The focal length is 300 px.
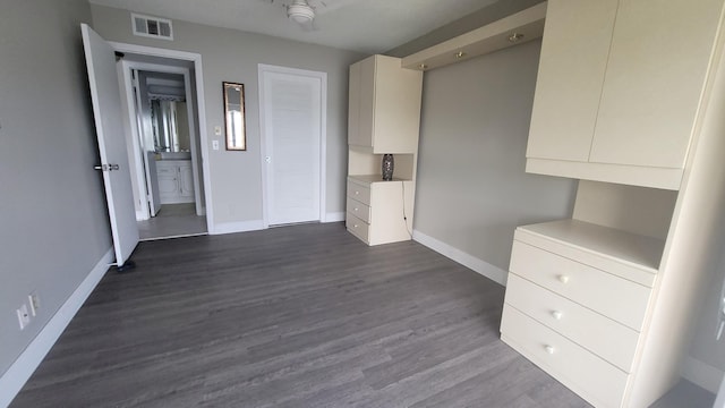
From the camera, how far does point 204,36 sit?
11.8ft

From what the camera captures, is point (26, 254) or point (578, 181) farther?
point (578, 181)

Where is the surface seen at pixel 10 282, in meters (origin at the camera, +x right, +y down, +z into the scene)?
(-1.85, 0.41, 1.58)

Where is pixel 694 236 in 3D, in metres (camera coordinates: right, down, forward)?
(1.58, 0.15, 1.43)

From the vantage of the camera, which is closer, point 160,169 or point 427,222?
point 427,222

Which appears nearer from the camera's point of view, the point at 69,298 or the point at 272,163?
the point at 69,298

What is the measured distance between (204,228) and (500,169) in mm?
3868

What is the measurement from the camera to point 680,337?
5.34 ft

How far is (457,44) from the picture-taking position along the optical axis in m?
2.70

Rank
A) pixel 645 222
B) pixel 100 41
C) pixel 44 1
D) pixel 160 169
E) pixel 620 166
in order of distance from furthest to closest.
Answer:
pixel 160 169 → pixel 100 41 → pixel 44 1 → pixel 645 222 → pixel 620 166

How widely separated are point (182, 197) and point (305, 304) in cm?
477

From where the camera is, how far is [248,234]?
13.5 feet

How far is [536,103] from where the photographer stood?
1831mm

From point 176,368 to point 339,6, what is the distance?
10.5 feet

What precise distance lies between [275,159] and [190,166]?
2667mm

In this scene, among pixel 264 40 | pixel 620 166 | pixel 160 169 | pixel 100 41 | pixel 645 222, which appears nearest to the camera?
pixel 620 166

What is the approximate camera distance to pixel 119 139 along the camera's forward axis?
314 centimetres

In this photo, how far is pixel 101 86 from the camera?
8.83 ft

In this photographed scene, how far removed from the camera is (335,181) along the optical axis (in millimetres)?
4695

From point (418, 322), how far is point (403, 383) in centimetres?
61

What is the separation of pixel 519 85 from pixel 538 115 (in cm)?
93

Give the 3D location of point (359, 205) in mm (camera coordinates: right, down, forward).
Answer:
(-38, 23, 4039)

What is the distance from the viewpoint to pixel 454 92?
10.7ft
